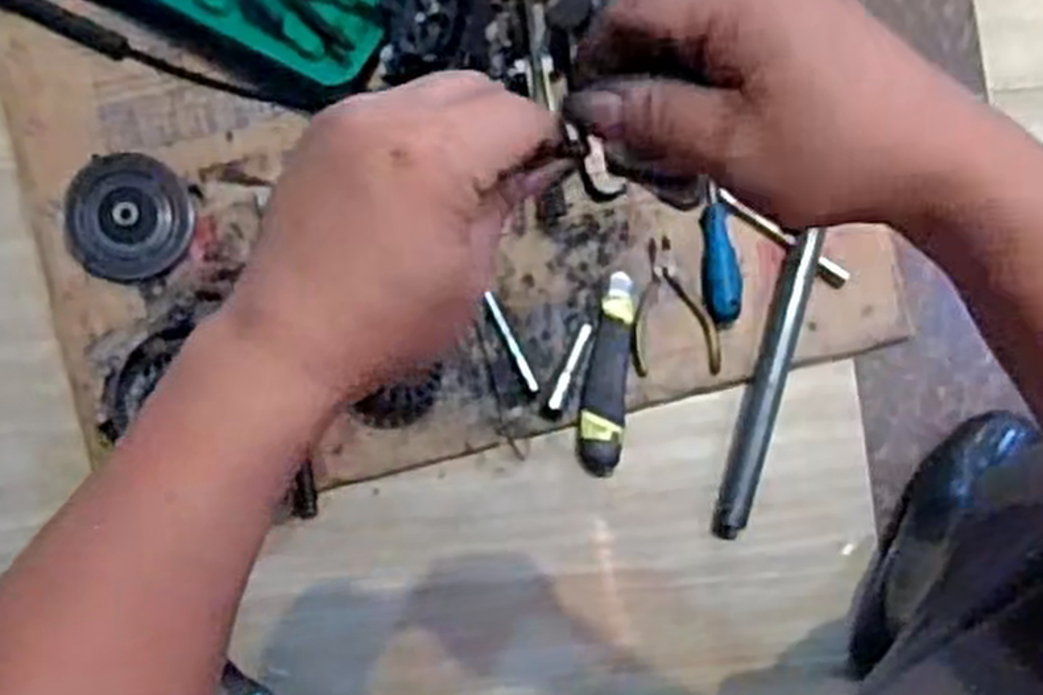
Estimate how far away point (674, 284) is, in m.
0.893
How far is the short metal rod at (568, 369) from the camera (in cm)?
87.9
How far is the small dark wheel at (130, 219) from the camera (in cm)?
88.8
